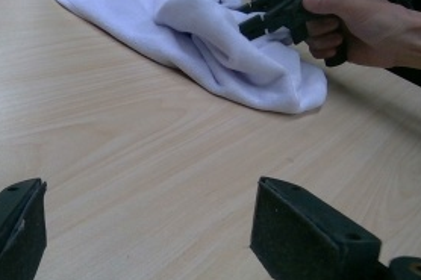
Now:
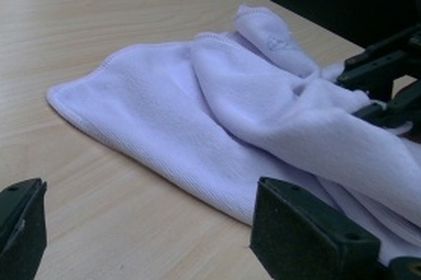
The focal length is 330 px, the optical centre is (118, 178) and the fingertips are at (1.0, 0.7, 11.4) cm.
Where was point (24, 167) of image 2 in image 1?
[37, 163]
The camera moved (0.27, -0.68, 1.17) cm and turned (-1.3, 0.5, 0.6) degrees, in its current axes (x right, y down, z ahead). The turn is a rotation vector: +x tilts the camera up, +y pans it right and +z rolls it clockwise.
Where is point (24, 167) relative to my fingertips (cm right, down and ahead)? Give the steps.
Same point in image 1: (37, 163)
Lens distortion: small, but the parallax is too slight for a reliable depth
Depth by eye ≈ 19.1 cm
Right of the camera = (x − centre x) × depth ÷ focal length = (24 − 118) × 19.1 ÷ 330 = -5.4 cm
Down from the camera = (y − centre y) × depth ÷ focal length = (167 − 178) × 19.1 ÷ 330 = -0.6 cm
From the fingertips = (right, down, depth) − fingertips = (-5.4, -0.6, 19.1) − (1.0, 0.7, 11.4) = (-6.4, -1.3, 7.7) cm
If I closed now, would that point be between the fingertips? no
